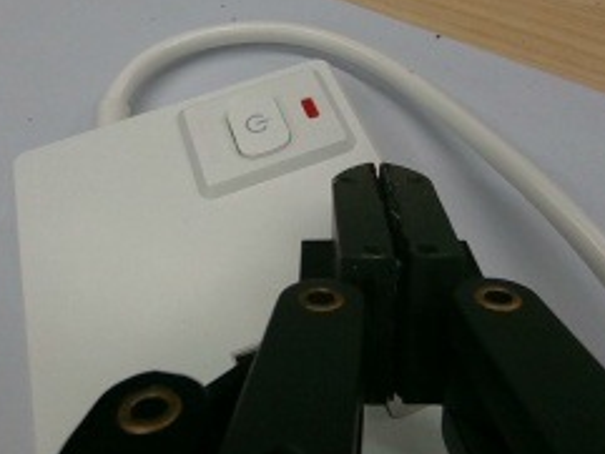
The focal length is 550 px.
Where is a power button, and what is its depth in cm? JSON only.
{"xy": [254, 119], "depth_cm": 13.6}
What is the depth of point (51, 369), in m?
0.107
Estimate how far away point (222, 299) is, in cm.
11.2
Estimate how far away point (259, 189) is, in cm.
12.7
